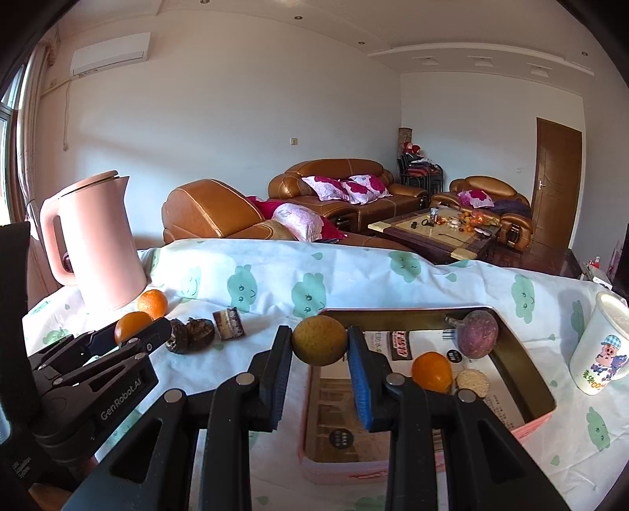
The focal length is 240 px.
Q1. For the log: distance between the point at (x=316, y=159) and the point at (x=310, y=237)? I need it in m.
A1. Roughly 2.00 m in a straight line.

Q2. For the log: distance between the point at (x=439, y=382) and the point at (x=421, y=136)? I need it in m.
A2. Roughly 4.70 m in a straight line.

Q3. For the log: distance between the point at (x=303, y=72) and the point at (x=213, y=182)? I need it in m.
A3. Roughly 2.26 m in a straight line.

Q4. Measured from the camera, is the point at (x=213, y=182) farther than the point at (x=316, y=159)? Return a boolean.
A4. false

Q5. Distance of the point at (x=421, y=136) from the lens? I need it in m.
A5. 3.67 m or so.

Q6. what depth is the point at (x=310, y=237) at
I need it in m.
A6. Depth: 1.33 m.

Q7. When you look at this photo, can you tell me which of the two, the point at (x=439, y=382) or the point at (x=173, y=129), is positioned farther away from the camera that took it?
A7. The point at (x=173, y=129) is more distant.

